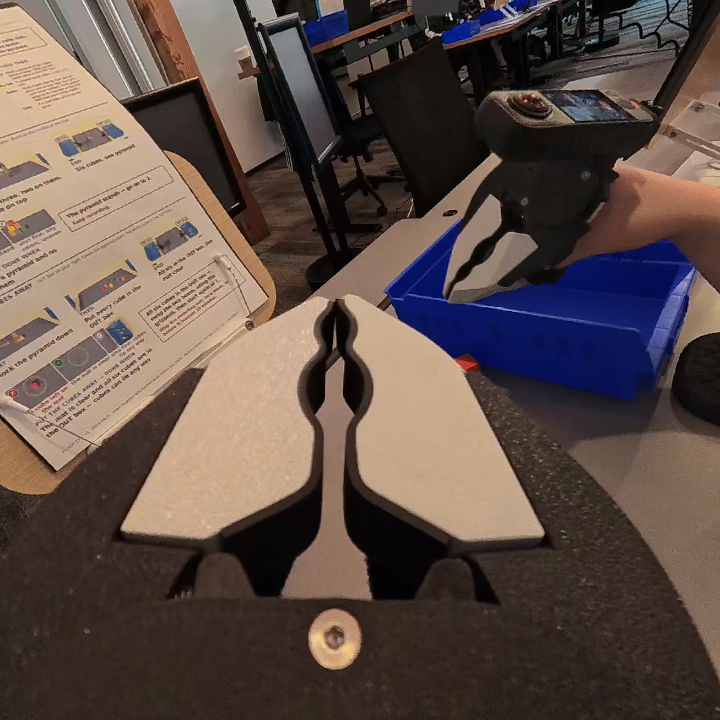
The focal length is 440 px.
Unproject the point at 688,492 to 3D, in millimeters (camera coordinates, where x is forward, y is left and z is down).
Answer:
(384, -267, 104)

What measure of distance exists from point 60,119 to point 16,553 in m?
0.528

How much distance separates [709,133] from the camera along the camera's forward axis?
0.960m

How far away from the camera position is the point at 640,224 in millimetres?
324

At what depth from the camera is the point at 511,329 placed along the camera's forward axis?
48.0cm

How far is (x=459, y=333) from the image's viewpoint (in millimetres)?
538

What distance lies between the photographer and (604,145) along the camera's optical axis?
0.878 feet

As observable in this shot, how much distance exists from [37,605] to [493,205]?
14.16 inches

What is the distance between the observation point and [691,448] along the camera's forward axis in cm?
41.1

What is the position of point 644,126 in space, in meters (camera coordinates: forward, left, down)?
(0.269, -0.174, -0.145)

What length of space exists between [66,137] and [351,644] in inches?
21.41

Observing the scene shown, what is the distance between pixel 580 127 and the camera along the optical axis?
24.6cm

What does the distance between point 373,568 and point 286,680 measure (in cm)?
38.0

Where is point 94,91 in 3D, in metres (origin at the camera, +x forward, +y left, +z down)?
(0.452, 0.292, -0.298)

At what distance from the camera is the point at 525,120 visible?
0.234 meters

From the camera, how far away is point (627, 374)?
0.436 m

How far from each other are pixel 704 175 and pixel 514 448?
1033mm
